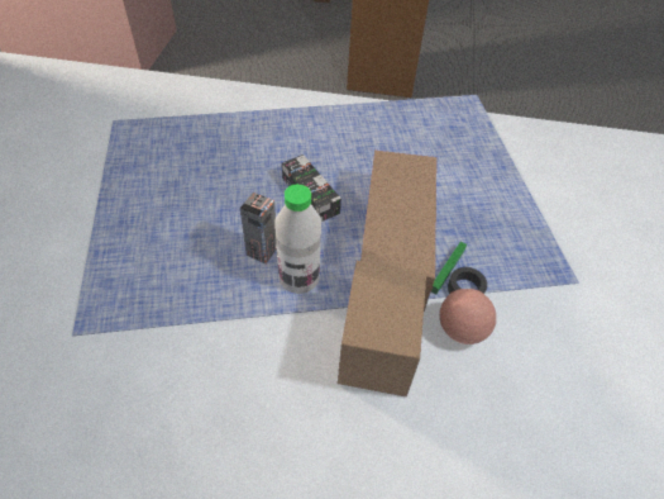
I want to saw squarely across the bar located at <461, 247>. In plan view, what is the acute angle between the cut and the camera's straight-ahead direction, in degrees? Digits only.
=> 57
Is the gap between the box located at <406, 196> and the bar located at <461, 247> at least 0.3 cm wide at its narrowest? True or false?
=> True
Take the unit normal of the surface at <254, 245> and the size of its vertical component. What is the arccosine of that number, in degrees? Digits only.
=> 90
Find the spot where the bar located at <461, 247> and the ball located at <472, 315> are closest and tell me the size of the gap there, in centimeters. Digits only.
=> 2.5
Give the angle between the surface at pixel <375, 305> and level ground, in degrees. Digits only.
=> 0
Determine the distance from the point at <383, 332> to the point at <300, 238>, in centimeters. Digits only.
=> 14.4
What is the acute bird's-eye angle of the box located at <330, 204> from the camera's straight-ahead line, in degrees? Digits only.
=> 35
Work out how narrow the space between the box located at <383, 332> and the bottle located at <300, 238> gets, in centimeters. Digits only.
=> 5.3
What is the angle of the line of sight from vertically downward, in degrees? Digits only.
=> 38
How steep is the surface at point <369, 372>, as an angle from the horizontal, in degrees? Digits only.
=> 90
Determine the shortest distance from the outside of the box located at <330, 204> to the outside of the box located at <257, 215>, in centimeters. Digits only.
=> 7.3
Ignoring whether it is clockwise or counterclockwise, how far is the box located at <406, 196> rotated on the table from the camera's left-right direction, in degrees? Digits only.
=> 82
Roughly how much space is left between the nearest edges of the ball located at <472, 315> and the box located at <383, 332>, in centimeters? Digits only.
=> 2.7
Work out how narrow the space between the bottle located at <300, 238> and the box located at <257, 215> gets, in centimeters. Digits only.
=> 2.2
